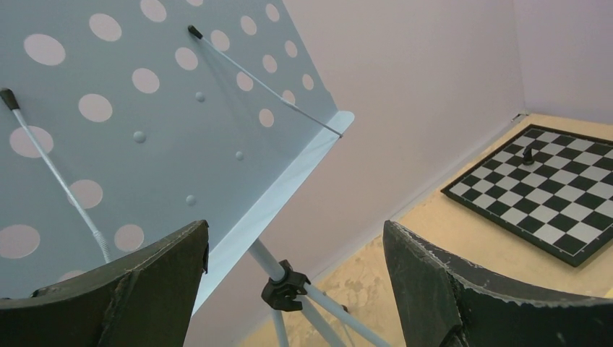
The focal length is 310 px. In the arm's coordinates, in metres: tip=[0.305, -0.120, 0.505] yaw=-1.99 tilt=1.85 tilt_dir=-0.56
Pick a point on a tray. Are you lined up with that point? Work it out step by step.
Tray: at (144, 108)
Where the gripper would land, going straight down: below the picture
Error right in the picture ≈ -0.099 m
Error up in the picture ≈ 0.118 m
Picture right, in the arm's axes = (cos(yaw), sin(yaw)) = (cos(-1.99), sin(-1.99)) = (-0.407, -0.913)
Picture up, in the arm's axes = (-sin(yaw), cos(yaw)) = (0.913, -0.407)
Move = error right * picture right + error up * picture up = -0.099 * (-0.407, -0.913) + 0.118 * (0.913, -0.407) = (0.148, 0.042) m
New position = tip + move = (0.305, -0.120) + (0.148, 0.042) = (0.453, -0.078) m
Distance to move = sqrt(0.148^2 + 0.042^2) = 0.154 m
Lined up (within 0.02 m)? 0.154 >= 0.02, so no
